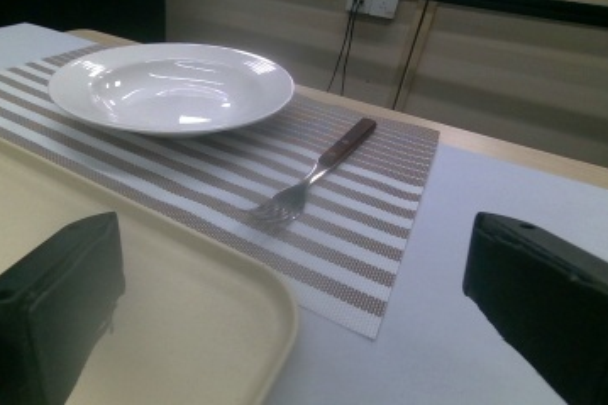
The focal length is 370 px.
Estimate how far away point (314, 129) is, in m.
0.349
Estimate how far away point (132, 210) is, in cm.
22.3
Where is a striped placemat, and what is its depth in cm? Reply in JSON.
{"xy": [198, 178], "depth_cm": 26.9}
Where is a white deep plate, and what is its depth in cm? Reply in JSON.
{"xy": [156, 88], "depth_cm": 37.9}
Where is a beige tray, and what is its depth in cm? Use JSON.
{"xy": [197, 348], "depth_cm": 16.2}
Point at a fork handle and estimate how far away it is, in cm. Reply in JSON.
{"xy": [346, 144], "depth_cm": 31.0}
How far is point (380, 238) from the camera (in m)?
0.235
